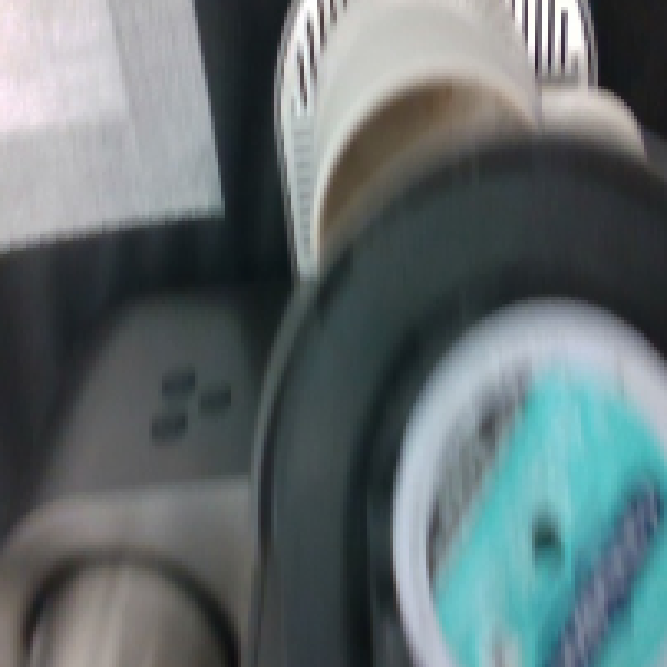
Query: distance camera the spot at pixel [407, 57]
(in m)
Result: The camera is 0.296 metres from the spot at pixel [407, 57].
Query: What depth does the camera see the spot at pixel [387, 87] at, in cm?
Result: Around 28.6 centimetres.
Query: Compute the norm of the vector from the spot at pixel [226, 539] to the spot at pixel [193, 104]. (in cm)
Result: I get 15.5 centimetres.
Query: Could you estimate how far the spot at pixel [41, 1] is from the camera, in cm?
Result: It's roughly 39.3 centimetres from the lens.
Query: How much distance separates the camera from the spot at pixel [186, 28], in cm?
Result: 39.5 centimetres.
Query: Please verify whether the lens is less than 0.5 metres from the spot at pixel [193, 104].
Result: yes
